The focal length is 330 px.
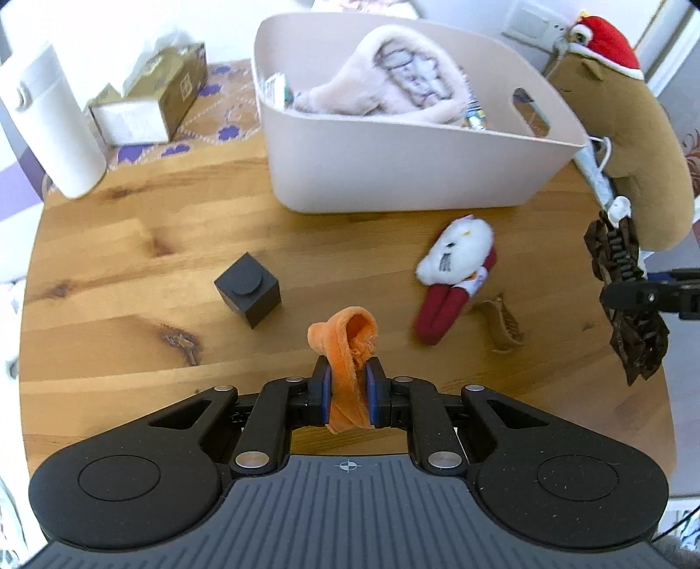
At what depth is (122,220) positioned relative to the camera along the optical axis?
232 millimetres

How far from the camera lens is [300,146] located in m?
0.186

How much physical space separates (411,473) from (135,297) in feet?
0.792

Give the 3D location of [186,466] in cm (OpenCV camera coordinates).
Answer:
(-3.4, 3.5, 5.3)

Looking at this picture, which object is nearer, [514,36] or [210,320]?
[210,320]

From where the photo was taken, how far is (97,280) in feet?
0.678

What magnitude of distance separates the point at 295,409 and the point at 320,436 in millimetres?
127

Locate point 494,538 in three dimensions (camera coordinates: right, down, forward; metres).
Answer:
(0.022, 0.039, 0.037)

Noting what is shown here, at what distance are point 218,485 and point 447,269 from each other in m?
0.215

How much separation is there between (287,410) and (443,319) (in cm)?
17.1

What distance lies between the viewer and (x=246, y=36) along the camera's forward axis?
318 mm

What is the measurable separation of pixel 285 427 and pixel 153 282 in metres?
0.205

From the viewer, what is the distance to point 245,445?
0.213 ft

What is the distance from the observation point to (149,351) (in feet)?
0.663

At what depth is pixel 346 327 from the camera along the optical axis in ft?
0.443

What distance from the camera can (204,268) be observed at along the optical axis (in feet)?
0.779

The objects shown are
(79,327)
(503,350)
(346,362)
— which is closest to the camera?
(346,362)

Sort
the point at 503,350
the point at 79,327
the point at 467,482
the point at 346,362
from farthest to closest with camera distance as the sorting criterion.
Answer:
1. the point at 503,350
2. the point at 79,327
3. the point at 346,362
4. the point at 467,482

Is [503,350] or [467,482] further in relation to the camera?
[503,350]

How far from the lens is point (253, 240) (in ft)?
0.849

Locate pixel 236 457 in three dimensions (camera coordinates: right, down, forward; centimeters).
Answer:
(-2.5, 3.5, 6.0)

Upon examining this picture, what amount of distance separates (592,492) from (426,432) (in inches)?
1.66

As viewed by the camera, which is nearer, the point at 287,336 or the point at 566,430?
the point at 566,430
